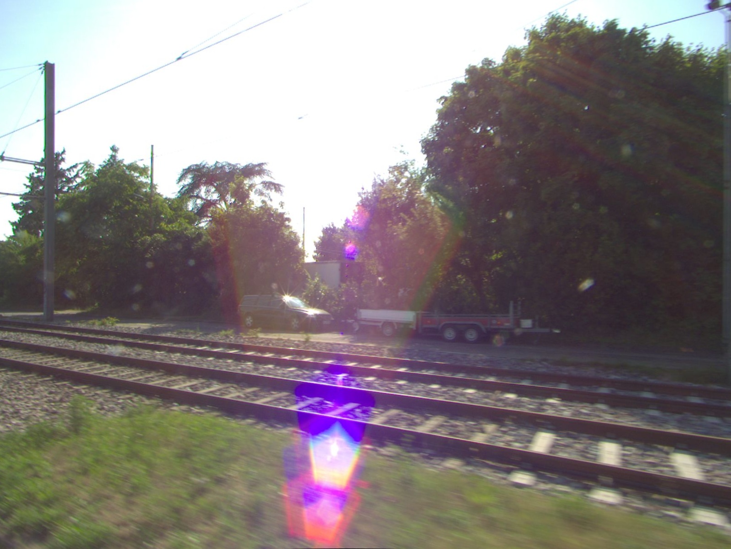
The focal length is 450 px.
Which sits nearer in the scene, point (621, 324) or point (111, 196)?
point (621, 324)

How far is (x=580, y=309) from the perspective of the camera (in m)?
15.5

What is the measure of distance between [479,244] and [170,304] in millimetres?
22693

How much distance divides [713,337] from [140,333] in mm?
18163

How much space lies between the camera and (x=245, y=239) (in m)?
25.4

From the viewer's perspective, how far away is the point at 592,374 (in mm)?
9276

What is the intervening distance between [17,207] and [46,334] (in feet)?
209

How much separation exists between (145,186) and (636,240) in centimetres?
3091

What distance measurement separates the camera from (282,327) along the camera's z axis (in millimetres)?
20475

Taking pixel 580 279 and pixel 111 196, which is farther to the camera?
pixel 111 196

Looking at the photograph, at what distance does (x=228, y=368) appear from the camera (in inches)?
360

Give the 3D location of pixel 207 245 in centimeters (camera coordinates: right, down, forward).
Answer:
(-1020, -180, 2849)

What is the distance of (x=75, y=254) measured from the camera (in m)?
28.8

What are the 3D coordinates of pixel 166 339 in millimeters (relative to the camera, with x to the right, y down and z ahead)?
(-6571, 2046, 14377)

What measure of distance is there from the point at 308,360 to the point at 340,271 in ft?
43.6

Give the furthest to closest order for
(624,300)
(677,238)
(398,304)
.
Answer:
(398,304), (624,300), (677,238)

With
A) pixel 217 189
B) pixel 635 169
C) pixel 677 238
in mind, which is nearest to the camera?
pixel 635 169

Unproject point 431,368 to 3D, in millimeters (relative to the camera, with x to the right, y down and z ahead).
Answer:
(1418, 1963, 9845)

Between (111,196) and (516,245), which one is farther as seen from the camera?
(111,196)

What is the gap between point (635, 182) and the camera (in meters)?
14.0

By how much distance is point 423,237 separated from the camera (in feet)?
52.9

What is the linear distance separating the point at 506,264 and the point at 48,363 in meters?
14.4

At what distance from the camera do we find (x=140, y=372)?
29.0 feet
